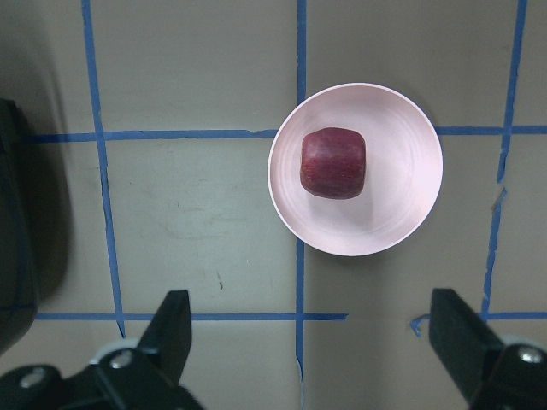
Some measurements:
> How far is the spot at pixel column 124, row 283 from me, looking through this camera, in metres? Reply in plain English.
0.518 metres.
> Tell me the distance from the camera to the spot at pixel column 525, row 254. (in metres) Reply in plain English.
0.499 metres from the camera.
> Using depth, how far is the spot at pixel column 317, row 45 from the spot at pixel column 124, row 283, in metres? Reply in plain English.
The distance is about 0.378 metres.
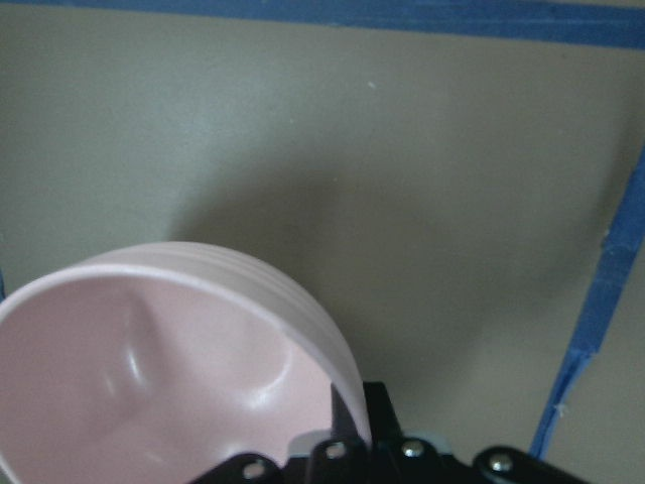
> How far is the spot at pixel column 321, row 146 from me, looking through this camera, in metres? Reply in plain English.
0.152 metres.
> Tell me the distance from the camera to the spot at pixel column 227, row 269. (in metres) Reply in plain English.
0.122 metres from the camera.
> Using depth, how far is the spot at pixel column 227, row 269 from the spot at pixel column 162, row 187, in metres? Reply in plain English.
The distance is about 0.066 metres.
